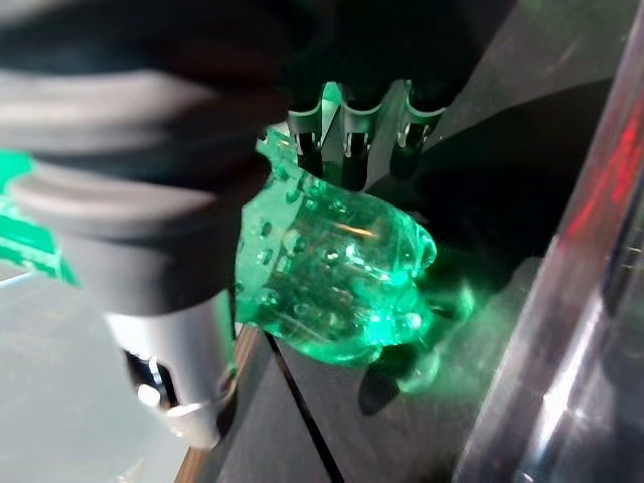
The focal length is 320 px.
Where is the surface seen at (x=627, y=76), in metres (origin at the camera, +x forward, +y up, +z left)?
(0.115, 0.067, -0.119)

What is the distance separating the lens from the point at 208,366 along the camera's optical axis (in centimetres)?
7.6

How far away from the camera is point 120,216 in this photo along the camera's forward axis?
0.168 feet

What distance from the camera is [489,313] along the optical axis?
5.21 inches

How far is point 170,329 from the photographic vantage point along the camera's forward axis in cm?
6.8

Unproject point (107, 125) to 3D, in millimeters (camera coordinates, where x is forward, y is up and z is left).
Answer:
(43, 18, 27)

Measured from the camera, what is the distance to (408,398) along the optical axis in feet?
0.505

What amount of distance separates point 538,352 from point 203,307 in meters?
0.132

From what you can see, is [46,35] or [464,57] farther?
[464,57]

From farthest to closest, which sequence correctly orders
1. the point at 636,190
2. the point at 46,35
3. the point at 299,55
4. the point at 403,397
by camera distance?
the point at 403,397, the point at 636,190, the point at 299,55, the point at 46,35

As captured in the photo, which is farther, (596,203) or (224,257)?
(596,203)

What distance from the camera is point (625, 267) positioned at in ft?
0.370

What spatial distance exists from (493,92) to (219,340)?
0.177 meters

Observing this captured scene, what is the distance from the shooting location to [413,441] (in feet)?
0.481

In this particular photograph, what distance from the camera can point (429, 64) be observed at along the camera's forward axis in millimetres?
81

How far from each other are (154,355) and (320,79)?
81 mm

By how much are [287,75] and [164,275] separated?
0.058 metres

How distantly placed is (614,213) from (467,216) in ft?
0.169

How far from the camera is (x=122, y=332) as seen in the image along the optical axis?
0.069m

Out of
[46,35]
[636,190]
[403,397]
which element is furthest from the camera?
[403,397]

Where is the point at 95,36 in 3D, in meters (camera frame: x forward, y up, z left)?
(0.037, 0.026, 0.025)

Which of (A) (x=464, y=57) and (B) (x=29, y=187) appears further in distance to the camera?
(A) (x=464, y=57)

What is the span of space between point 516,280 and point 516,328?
0.019m
